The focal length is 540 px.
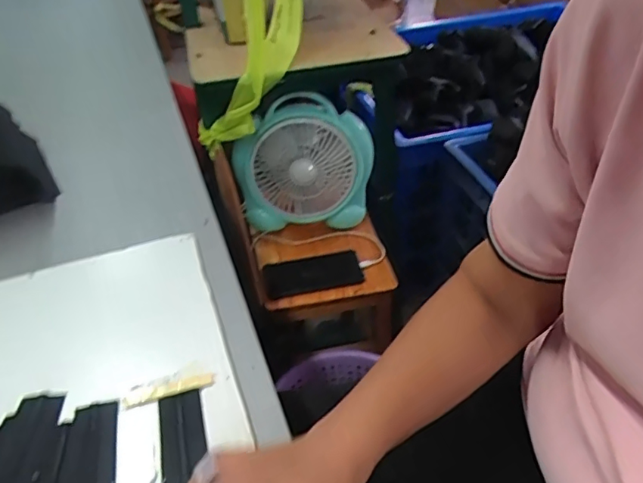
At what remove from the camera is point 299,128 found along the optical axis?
36.09 inches

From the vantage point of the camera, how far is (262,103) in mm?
865

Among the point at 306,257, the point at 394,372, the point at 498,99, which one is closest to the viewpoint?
the point at 394,372

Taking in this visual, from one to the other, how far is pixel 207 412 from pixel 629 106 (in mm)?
320

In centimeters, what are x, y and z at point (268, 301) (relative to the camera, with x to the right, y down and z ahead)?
(-8.8, 9.9, 89.1)

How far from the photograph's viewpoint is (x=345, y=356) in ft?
3.249

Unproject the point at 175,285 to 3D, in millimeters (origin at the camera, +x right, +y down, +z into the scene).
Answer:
(-155, 47, 573)

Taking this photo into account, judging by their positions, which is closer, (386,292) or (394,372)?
(394,372)

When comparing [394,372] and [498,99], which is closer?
[394,372]

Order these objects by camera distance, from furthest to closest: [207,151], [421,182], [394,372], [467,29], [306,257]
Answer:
[467,29] → [421,182] → [306,257] → [207,151] → [394,372]

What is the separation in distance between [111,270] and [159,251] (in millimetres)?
47

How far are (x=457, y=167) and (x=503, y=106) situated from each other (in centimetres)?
29.6

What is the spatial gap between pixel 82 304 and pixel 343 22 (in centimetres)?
88.3

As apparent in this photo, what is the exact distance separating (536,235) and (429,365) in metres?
0.119

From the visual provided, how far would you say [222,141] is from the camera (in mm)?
854

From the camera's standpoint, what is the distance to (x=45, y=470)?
35.3cm

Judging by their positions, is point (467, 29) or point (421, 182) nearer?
point (421, 182)

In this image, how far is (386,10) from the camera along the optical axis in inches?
64.30

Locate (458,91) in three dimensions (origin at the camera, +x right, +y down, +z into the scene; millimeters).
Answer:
(352, -383, 1385)

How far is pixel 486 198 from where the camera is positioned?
1.041 meters

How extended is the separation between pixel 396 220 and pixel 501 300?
2.337 ft

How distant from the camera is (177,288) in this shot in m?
0.577

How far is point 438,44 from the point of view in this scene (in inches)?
58.54
